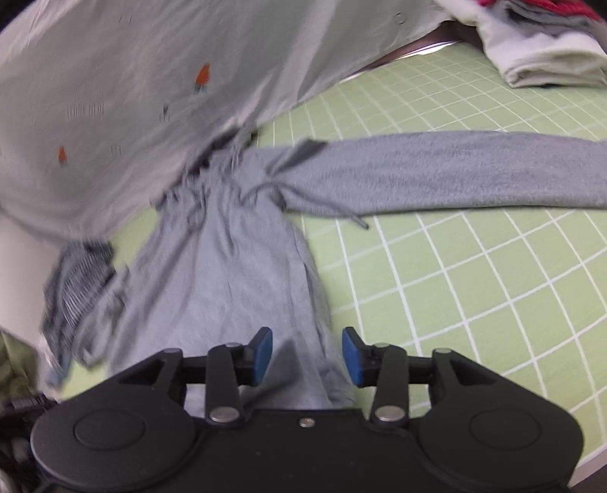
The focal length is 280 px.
Query: The drawstring at x=360, y=221 or the spot at x=469, y=52, which one's closer?
Result: drawstring at x=360, y=221
Query: What distance separates the spot at x=362, y=354 from the camera, in cm?
Result: 9.7
Query: Camera-wise, the spot at x=185, y=46 or the spot at x=390, y=356, which is closer?
Result: spot at x=390, y=356
Query: How distant is the spot at x=183, y=86 from the drawstring at x=360, y=221, in cm?
Result: 52.9
Query: Where along the depth axis is the spot at x=412, y=32, counting from the camera, in cm?
Result: 42.4
Query: Depth reading at the spot at x=183, y=86, in cm?
Result: 48.9
Query: I'd like to know the distance between the spot at x=362, y=354 and the spot at x=469, y=52. In cm, please.
Result: 61.8
Query: how far is it the spot at x=390, y=356 to the spot at x=412, y=32
In cm, please.
Result: 65.1
